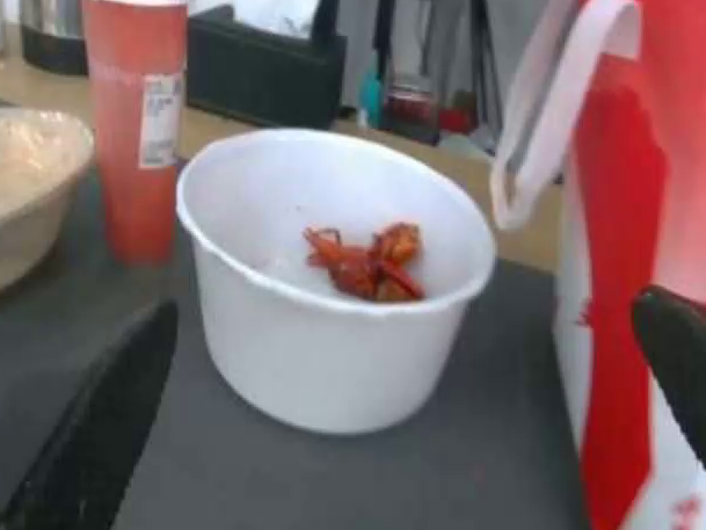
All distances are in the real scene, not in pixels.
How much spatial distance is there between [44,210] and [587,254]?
377mm

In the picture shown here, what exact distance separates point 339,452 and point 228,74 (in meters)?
0.519

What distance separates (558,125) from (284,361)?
0.193 metres

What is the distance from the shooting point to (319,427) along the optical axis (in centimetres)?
38.2

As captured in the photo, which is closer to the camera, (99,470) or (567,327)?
(99,470)

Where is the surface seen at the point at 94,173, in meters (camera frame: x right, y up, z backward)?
(-0.279, 0.074, -0.606)

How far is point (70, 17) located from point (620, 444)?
0.805m

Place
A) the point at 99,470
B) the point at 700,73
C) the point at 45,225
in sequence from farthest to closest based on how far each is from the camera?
the point at 45,225 → the point at 700,73 → the point at 99,470

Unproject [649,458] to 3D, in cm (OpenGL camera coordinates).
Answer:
(15.6, -7.6, -29.2)

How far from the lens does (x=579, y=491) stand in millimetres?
388

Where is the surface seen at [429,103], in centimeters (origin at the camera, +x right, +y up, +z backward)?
(20.1, 31.6, -145.9)

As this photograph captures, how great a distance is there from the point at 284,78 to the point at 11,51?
1.432ft

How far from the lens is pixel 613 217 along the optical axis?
0.298 m

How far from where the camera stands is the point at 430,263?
0.494 metres

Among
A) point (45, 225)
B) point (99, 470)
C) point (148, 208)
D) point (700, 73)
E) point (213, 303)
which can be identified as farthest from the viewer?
point (148, 208)

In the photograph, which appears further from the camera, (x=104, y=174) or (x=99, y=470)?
(x=104, y=174)

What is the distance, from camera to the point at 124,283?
1.550ft

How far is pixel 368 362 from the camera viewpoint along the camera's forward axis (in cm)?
34.9

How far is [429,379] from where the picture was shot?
39.8cm

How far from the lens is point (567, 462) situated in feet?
1.337

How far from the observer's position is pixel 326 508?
1.128 ft

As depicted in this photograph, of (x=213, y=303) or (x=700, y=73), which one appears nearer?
(x=700, y=73)

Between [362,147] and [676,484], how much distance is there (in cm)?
33.4
